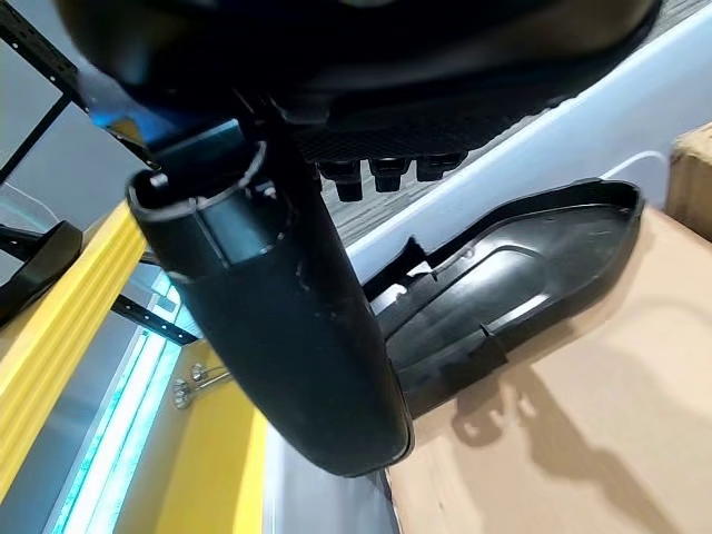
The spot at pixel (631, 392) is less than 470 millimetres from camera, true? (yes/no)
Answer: yes
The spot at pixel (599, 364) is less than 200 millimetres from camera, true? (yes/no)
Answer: no
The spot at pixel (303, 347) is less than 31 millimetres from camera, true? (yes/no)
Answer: no
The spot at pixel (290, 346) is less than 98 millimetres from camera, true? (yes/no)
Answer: yes
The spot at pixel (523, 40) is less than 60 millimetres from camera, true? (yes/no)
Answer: yes
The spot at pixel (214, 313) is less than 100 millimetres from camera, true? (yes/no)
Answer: yes
